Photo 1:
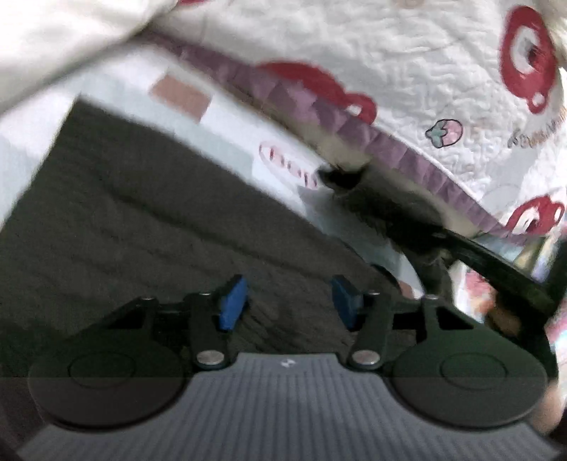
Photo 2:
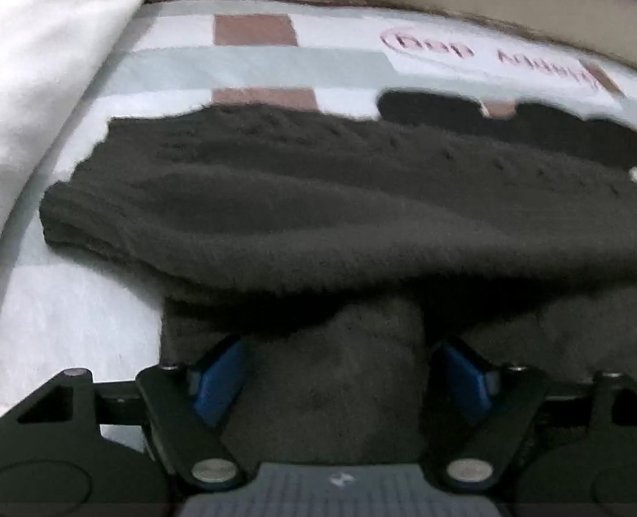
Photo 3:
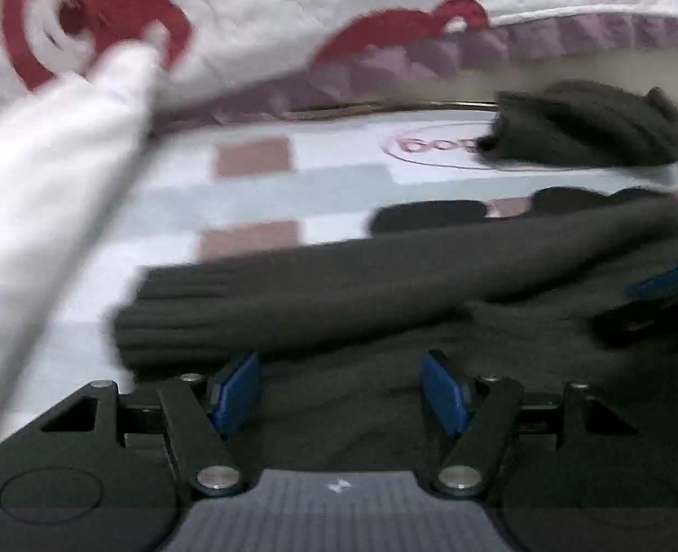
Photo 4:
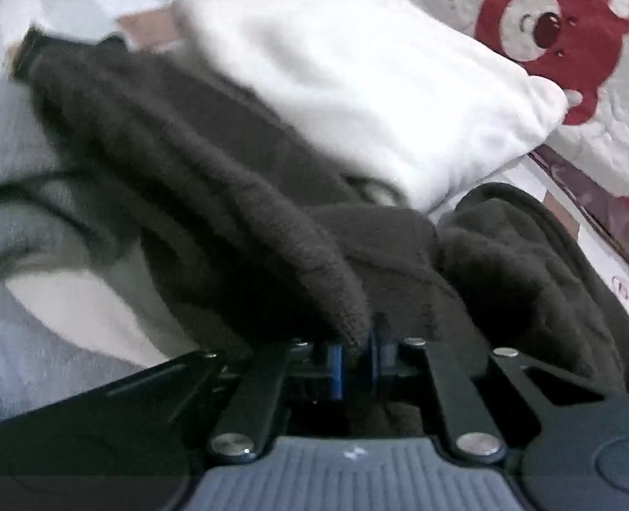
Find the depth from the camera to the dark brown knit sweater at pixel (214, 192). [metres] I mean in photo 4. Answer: about 0.133 metres
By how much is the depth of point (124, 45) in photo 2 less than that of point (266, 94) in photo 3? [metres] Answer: 0.093 metres
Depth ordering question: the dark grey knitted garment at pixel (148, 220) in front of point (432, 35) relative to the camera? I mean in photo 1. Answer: yes
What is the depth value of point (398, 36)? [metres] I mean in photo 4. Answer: about 0.366 metres
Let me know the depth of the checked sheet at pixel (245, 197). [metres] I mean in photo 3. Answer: about 0.298 metres
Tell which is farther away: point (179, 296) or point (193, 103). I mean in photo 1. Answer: point (193, 103)
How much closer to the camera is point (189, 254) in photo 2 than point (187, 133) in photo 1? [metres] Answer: 0.100 metres
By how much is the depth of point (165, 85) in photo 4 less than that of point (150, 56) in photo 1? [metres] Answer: 0.080 metres
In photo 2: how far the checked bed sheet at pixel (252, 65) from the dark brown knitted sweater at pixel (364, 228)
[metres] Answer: about 0.208 metres
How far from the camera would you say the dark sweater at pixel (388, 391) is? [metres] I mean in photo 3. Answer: about 0.161 metres
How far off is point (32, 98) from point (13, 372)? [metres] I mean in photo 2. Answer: about 0.139 metres
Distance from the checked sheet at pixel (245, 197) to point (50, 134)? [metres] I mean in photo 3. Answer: about 0.167 metres
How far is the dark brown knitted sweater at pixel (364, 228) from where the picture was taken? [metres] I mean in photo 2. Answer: about 0.153 metres
